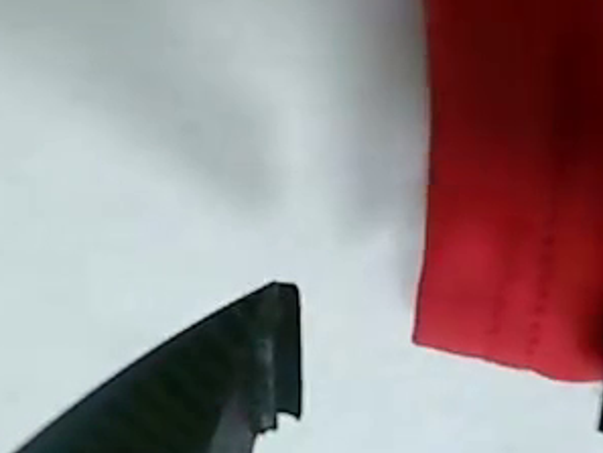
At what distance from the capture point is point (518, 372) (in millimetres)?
141

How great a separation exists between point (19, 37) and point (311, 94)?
42 millimetres

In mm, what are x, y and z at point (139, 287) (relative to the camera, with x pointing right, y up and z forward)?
(-26, -10, 149)

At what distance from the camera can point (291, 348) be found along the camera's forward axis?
0.416 feet

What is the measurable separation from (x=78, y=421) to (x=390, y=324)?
5.5cm

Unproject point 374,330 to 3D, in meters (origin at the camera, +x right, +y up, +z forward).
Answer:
(0.011, -0.016, 0.143)

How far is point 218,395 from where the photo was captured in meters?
0.109

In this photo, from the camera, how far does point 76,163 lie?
140 millimetres

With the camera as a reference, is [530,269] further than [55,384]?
No

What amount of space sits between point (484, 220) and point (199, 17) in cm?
4.7

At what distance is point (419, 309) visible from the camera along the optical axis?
0.137 meters

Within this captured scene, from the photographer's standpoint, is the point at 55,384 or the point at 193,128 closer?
the point at 193,128

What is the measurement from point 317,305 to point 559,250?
0.130ft

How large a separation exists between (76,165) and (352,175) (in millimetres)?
42

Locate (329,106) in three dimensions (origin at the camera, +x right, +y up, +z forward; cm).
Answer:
(0.4, 1.7, 12.6)

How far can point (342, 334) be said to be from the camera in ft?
0.476

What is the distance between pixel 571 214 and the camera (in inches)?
4.71

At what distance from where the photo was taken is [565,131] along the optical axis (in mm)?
115

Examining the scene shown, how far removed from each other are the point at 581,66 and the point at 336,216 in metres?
0.042

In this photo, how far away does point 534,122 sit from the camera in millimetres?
115

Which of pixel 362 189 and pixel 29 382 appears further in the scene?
pixel 29 382
